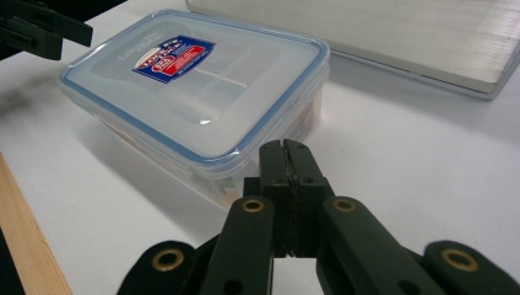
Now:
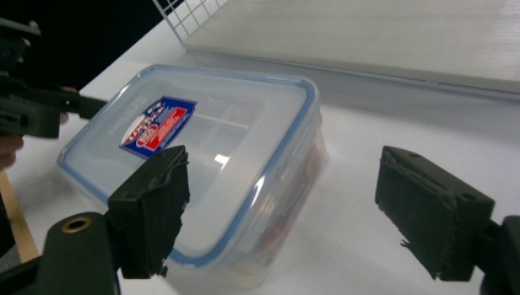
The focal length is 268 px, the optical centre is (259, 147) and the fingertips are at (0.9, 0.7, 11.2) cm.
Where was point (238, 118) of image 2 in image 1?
[256, 60]
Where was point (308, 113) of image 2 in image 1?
[320, 65]
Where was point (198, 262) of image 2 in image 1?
[208, 162]
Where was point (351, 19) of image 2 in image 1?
[354, 11]
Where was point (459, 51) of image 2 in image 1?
[441, 51]
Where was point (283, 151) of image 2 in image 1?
[296, 89]
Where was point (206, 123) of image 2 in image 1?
[225, 60]
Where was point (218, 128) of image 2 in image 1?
[237, 65]
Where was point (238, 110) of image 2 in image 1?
[256, 54]
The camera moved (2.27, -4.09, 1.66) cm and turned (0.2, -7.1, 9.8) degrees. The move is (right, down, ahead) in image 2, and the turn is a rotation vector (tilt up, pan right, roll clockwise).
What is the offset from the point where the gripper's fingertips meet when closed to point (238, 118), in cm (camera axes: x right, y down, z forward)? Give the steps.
In image 1: (256, 60)
Lens distortion: small
Corrected for the turn = (256, 60) rotated by (-0.2, 7.1, -9.8) degrees = (274, 60)
Disparity in y = 60 - 118 = -58 px
Pixels from centre = 60 - 147 = -87 px
Depth = (focal length · move down - pixels from centre · move ahead) / disparity = (268 · (-4.09) - (-87) · 1.66) / (-58) = (-1096.12 - (-144.42)) / (-58) = -951.7 / (-58) = 16.4 cm
Right of the camera = (x - centre x) · depth / focal length = (238 - 259) · 16.4 / 268 = -1.3 cm
Down from the camera = (y - centre y) · depth / focal length = (118 - 147) · 16.4 / 268 = -1.8 cm
Offset = (right, down, depth) - fingertips = (-1.3, -1.8, 16.4) - (0.9, 0.7, 11.2) = (-2.2, -2.5, 5.2) cm
Between the fingers? no
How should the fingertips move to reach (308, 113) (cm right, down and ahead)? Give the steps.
In image 1: (320, 65)
Lens distortion: small
Corrected for the turn = (320, 65) rotated by (-0.2, 7.1, -9.8) degrees = (340, 51)
Disparity in y = 51 - 113 = -62 px
Pixels from centre = 51 - 147 = -96 px
Depth = (focal length · move down - pixels from centre · move ahead) / disparity = (268 · (-4.09) - (-96) · 1.66) / (-62) = (-1096.12 - (-159.36)) / (-62) = -936.76 / (-62) = 15.1 cm
Right of the camera = (x - centre x) · depth / focal length = (308 - 259) · 15.1 / 268 = 2.8 cm
Down from the camera = (y - centre y) · depth / focal length = (113 - 147) · 15.1 / 268 = -1.9 cm
Offset = (right, down, depth) - fingertips = (2.8, -1.9, 15.1) - (0.9, 0.7, 11.2) = (1.9, -2.6, 3.9) cm
Between the fingers? no
